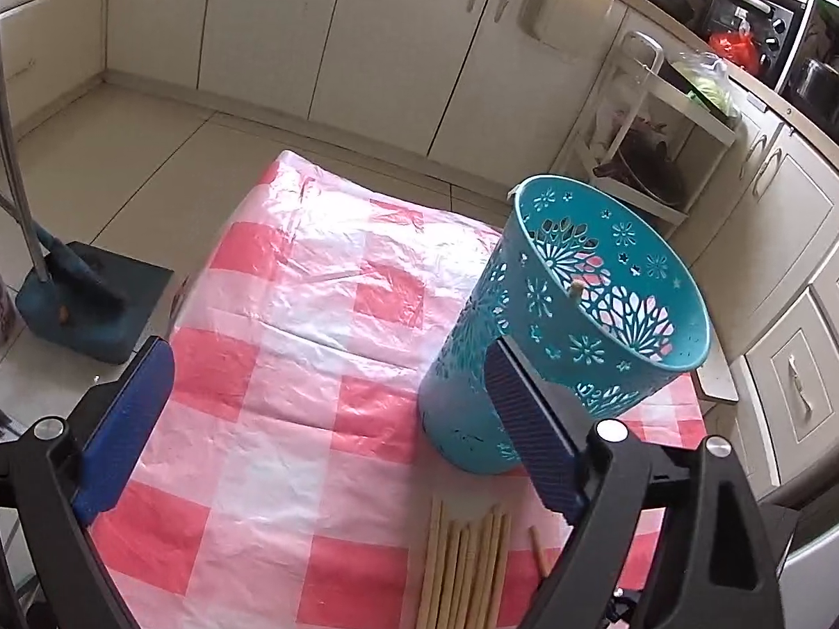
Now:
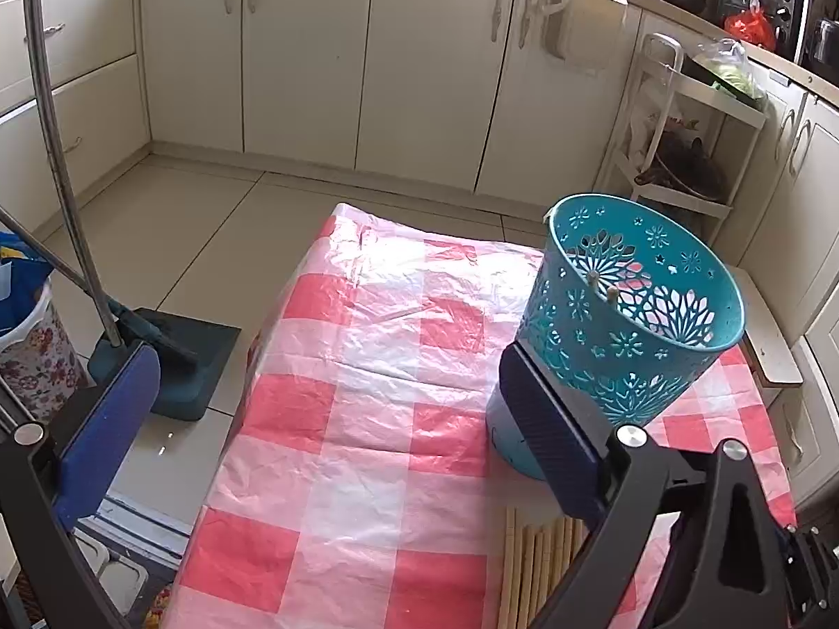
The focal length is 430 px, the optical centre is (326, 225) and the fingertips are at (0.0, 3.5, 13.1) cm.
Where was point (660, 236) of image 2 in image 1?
[627, 234]
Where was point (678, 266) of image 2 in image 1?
[642, 269]
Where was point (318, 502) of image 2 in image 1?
[232, 476]
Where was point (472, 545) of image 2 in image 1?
[393, 536]
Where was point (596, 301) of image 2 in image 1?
[559, 296]
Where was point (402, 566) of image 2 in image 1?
[318, 553]
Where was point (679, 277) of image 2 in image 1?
[641, 281]
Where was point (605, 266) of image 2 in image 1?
[564, 255]
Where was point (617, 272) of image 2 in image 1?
[575, 263]
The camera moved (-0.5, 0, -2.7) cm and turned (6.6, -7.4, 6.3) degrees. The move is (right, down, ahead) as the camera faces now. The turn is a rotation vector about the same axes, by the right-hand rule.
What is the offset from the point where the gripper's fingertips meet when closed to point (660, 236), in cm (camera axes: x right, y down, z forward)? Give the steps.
Same point in image 1: (627, 234)
Lens distortion: too large to triangulate
Depth ≈ 22.1 cm
Right of the camera ≈ 22.1 cm
Down from the camera ≈ 0.8 cm
Offset = (right, down, depth) − fingertips = (22.1, 0.8, 22.1) − (0.0, 3.5, 13.1) = (22.1, -2.7, 9.0) cm
Would closing now pinch that exact spot? no
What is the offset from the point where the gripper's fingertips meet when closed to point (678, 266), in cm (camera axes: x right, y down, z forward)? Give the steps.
Same point in image 1: (642, 269)
Lens distortion: too large to triangulate
Depth ≈ 21.0 cm
Right of the camera ≈ 23.1 cm
Down from the camera ≈ 2.7 cm
Offset = (right, down, depth) − fingertips = (23.1, 2.7, 21.0) − (0.0, 3.5, 13.1) = (23.1, -0.8, 7.9) cm
Would closing now pinch that exact spot? no
